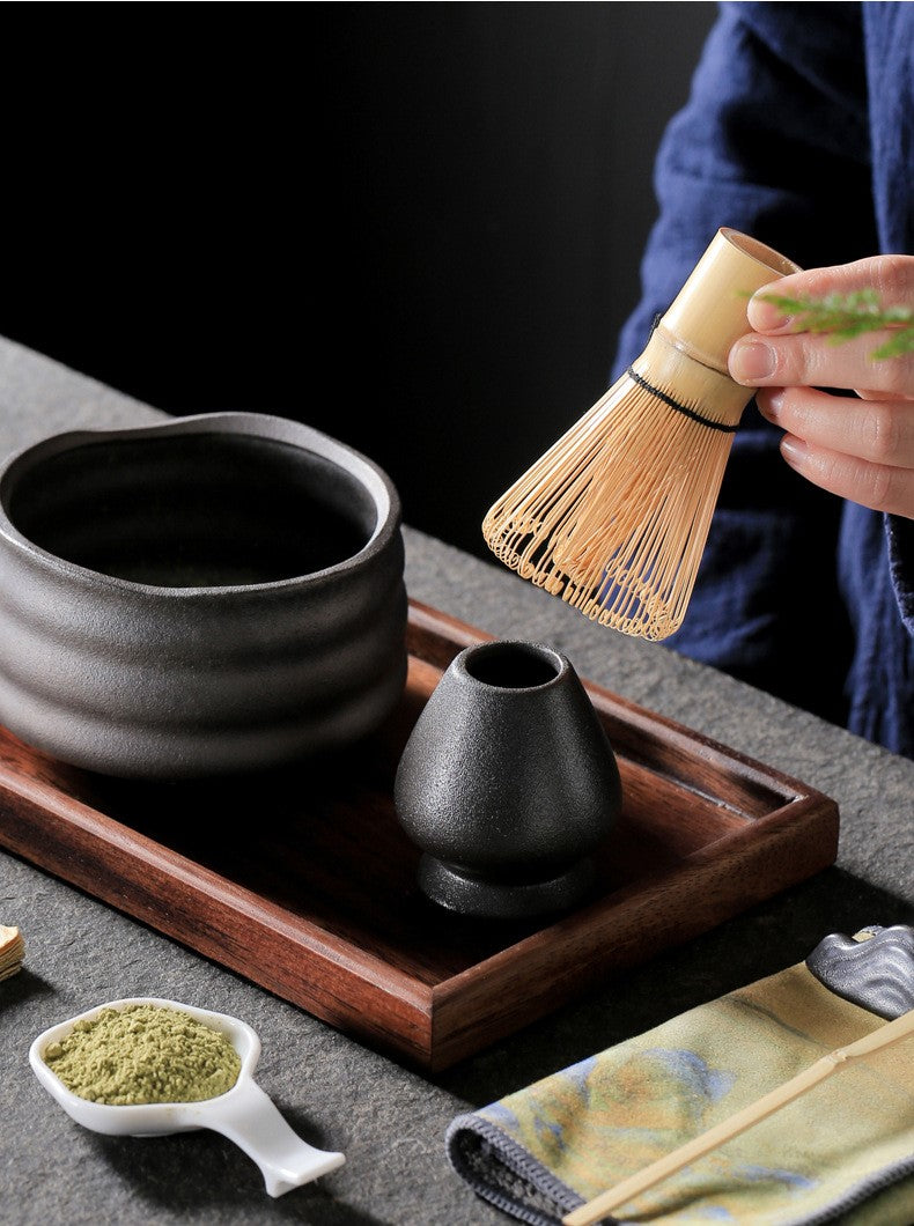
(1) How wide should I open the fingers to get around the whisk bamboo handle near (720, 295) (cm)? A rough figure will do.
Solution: The span of the whisk bamboo handle near (720, 295) from edge to edge is 2cm.
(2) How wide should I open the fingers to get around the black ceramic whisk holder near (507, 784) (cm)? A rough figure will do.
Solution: The span of the black ceramic whisk holder near (507, 784) from edge to edge is 6cm.
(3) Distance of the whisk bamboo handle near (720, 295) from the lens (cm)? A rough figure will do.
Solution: Seen from the camera, the whisk bamboo handle near (720, 295) lies at a depth of 65cm.
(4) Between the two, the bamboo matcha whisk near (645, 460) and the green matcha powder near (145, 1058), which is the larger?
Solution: Measured along its longest side, the larger of the bamboo matcha whisk near (645, 460) and the green matcha powder near (145, 1058) is the bamboo matcha whisk.
